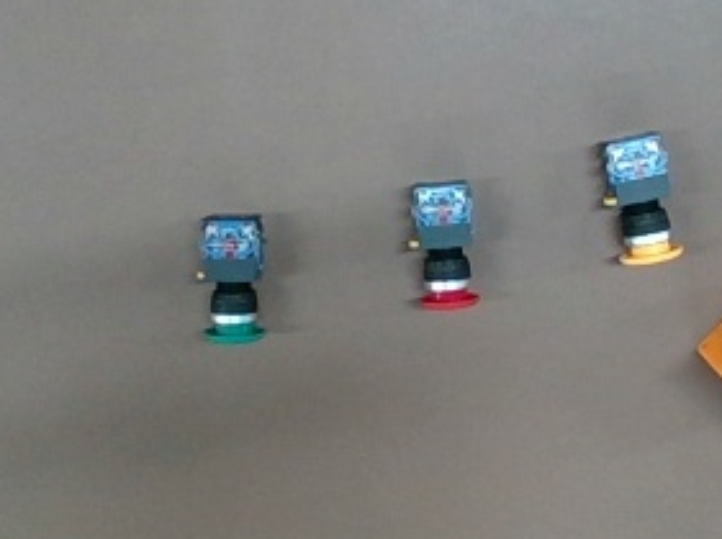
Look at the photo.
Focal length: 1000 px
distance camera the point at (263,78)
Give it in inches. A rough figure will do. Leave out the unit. 24
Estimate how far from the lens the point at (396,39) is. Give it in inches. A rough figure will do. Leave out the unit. 24
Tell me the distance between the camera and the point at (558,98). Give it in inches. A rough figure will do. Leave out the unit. 24
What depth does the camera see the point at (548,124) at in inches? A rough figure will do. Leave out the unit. 24
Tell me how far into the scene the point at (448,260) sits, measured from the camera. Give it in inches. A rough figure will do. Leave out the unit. 24
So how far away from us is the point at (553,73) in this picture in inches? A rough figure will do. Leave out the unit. 24
